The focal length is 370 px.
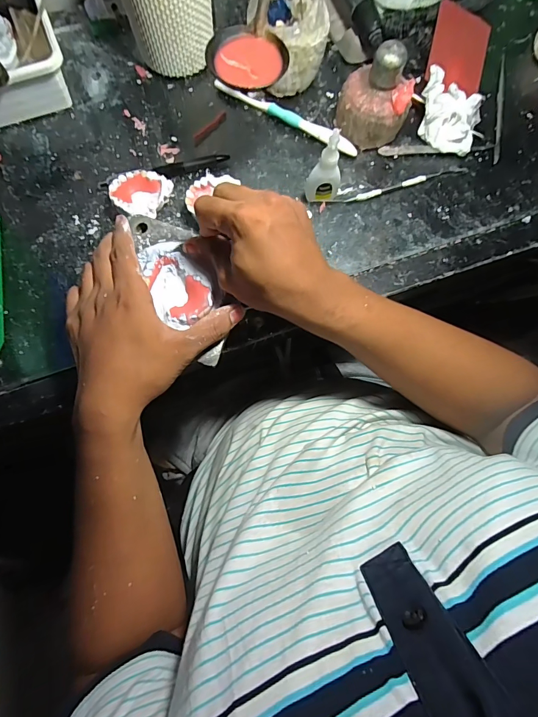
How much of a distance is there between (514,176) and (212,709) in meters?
0.553

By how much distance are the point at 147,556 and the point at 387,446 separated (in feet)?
0.753

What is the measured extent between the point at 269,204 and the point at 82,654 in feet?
1.270

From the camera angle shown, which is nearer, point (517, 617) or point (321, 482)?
point (517, 617)

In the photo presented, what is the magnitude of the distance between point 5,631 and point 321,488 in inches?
31.28

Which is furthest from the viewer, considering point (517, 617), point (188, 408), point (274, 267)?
point (188, 408)

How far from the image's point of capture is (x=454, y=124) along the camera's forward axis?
405 millimetres

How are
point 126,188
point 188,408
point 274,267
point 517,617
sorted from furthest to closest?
point 188,408 > point 126,188 > point 274,267 > point 517,617

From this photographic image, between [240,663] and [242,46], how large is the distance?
18.22 inches

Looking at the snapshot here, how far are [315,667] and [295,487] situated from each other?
5.19 inches

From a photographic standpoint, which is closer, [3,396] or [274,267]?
[274,267]

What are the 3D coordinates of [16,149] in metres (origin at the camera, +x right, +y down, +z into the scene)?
(-0.282, -0.234, 0.409)

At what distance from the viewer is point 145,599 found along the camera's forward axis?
1.010ft

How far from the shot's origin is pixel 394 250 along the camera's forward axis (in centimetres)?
39.7

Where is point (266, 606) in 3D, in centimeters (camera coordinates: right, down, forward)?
(-0.1, 15.4, 22.7)

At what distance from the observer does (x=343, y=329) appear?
1.012 ft

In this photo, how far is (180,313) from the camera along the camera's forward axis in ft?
1.089

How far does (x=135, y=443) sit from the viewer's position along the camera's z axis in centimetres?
30.3

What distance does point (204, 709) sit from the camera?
196mm

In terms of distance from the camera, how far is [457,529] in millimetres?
218

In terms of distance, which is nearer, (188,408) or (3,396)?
(3,396)

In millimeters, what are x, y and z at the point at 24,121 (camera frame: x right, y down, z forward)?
(-279, -271, 418)

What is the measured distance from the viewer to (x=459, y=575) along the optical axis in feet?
0.640
